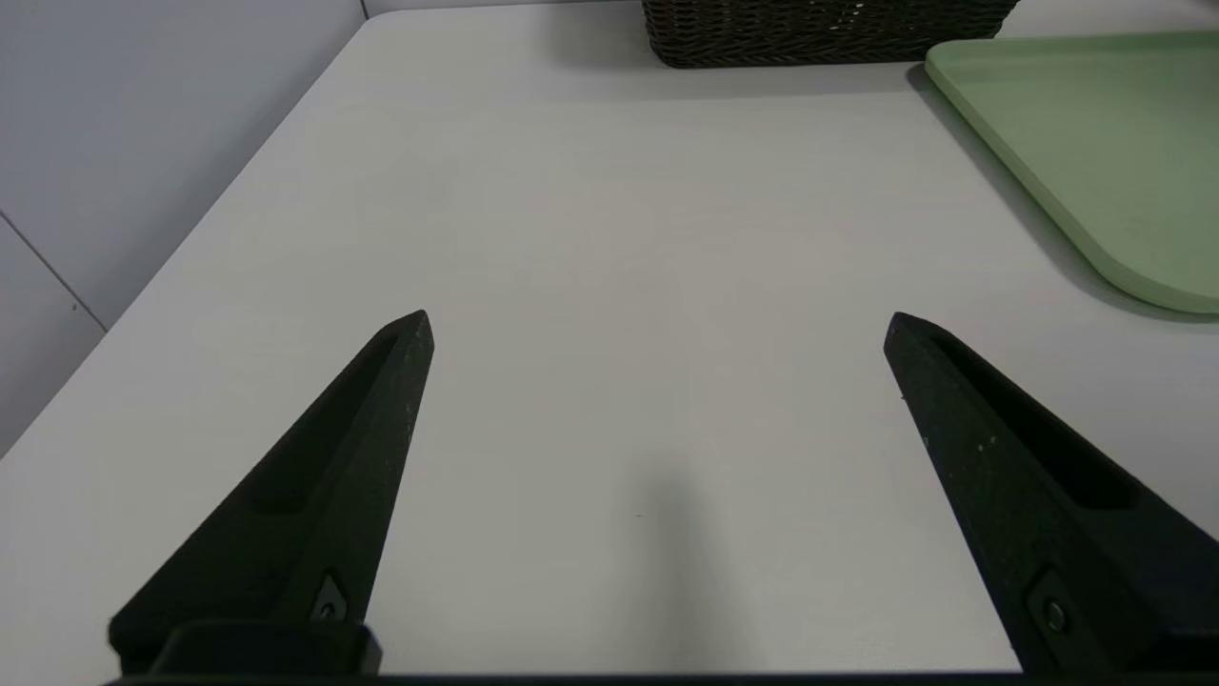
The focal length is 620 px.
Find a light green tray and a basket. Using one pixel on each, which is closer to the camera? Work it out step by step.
Light green tray: at (1089, 110), depth: about 36.1 cm
Basket: at (705, 31), depth: about 41.6 cm
Comparison: 36.1 < 41.6
Closer: light green tray
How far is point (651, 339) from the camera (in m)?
0.249
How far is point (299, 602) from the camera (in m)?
0.065
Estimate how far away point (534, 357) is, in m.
0.245
